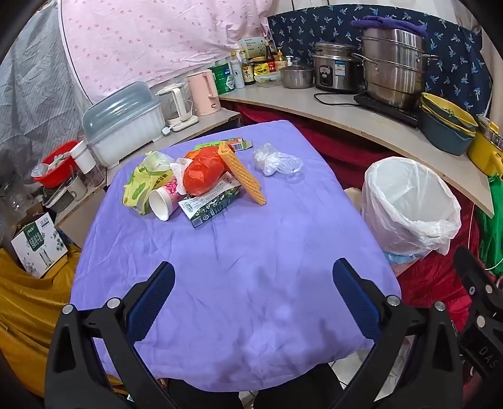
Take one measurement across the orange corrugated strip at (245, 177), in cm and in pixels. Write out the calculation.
Physical size ≈ 14.5 cm
Edge pixels: (219, 143), (265, 204)
Size in pixels = sqrt((265 - 219)^2 + (204 - 143)^2) = 76 px
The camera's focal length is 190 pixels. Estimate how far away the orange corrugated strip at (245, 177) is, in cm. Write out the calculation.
Distance = focal length * physical size / size in pixels = 190 * 14.5 / 76 = 36.2 cm
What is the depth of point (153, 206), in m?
0.38
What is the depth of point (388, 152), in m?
0.47
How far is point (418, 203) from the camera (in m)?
0.39
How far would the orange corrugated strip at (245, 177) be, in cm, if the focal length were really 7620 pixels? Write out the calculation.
Distance = focal length * physical size / size in pixels = 7620 * 14.5 / 76 = 1453.8 cm
